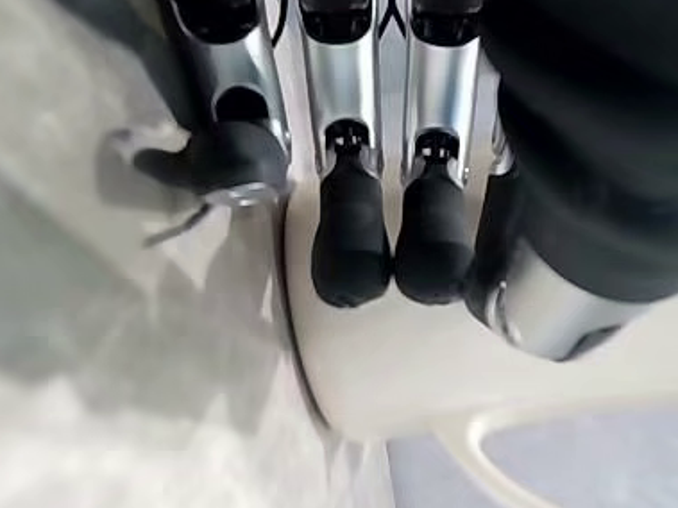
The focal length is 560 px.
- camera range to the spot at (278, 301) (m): 0.164
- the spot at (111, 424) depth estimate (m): 0.081
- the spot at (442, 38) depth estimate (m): 0.116
